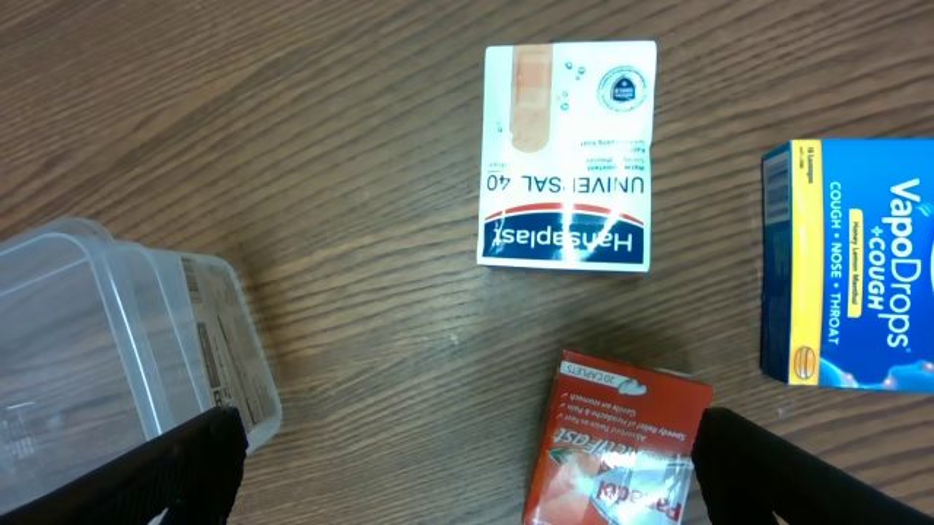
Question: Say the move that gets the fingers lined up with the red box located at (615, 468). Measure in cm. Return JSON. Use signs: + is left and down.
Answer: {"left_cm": -7.0, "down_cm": 10.7}

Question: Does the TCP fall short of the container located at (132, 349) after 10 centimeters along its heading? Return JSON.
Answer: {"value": false}

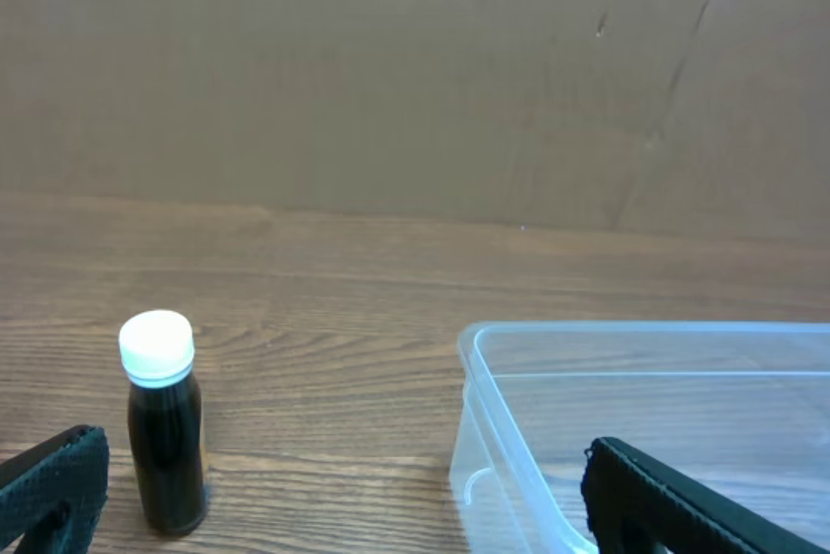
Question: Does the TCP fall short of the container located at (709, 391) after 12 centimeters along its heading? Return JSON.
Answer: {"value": true}

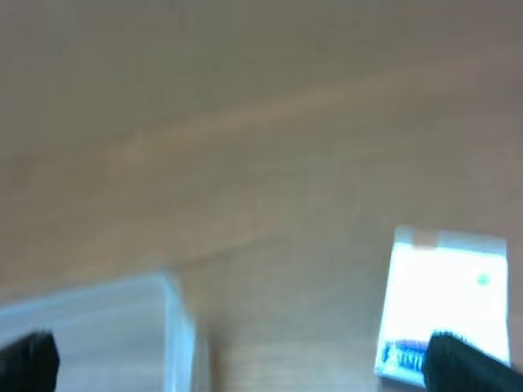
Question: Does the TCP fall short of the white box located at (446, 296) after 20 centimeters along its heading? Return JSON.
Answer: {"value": false}

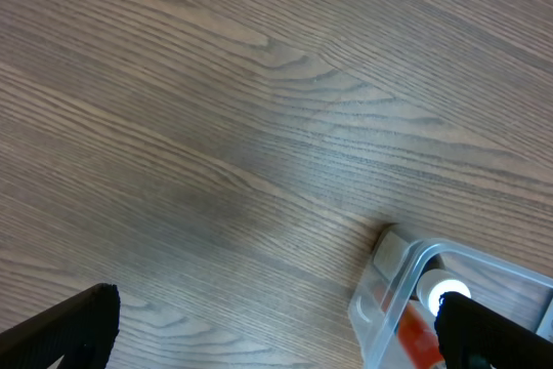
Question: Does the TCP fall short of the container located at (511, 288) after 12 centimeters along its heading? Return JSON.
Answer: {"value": true}

